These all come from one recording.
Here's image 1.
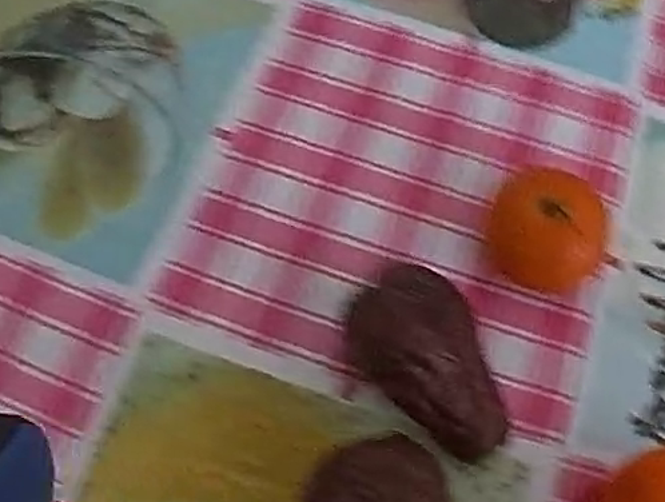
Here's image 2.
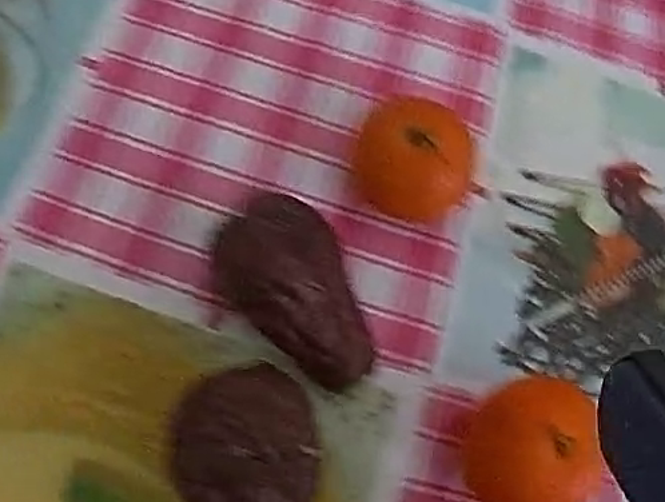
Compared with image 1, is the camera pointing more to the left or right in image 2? Right
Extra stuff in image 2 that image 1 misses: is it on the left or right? Right
